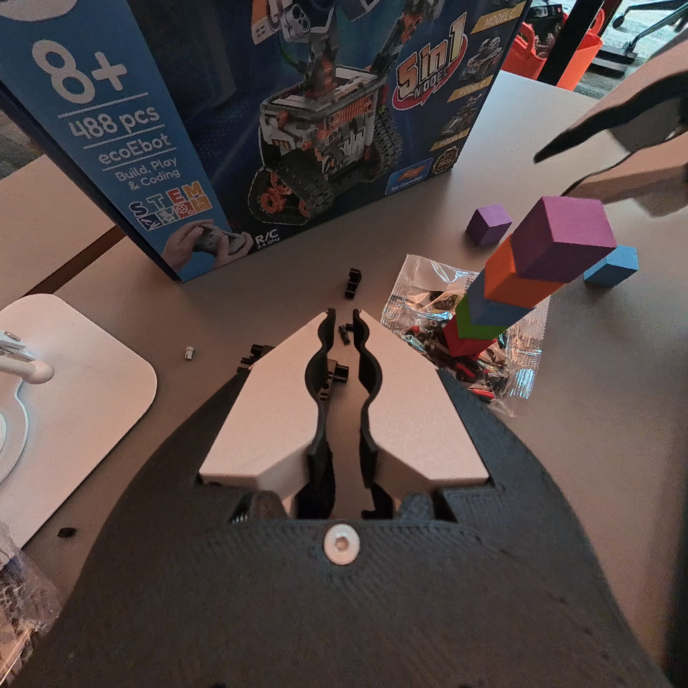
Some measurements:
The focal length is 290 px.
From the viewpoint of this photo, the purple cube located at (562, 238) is 4.4 inches away.
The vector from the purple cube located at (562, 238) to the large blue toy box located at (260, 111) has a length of 7.0 inches.
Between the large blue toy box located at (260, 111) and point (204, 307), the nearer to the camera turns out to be the large blue toy box located at (260, 111).
